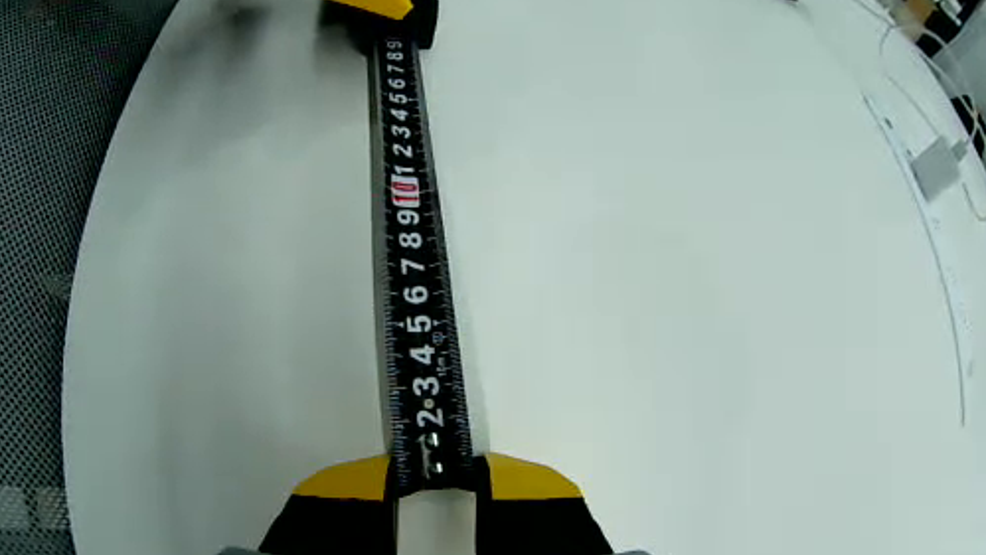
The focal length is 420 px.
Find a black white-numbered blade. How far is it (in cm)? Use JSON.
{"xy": [431, 457], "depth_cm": 10.5}
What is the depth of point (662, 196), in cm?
16.4
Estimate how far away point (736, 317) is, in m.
0.143
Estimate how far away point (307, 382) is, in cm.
13.8
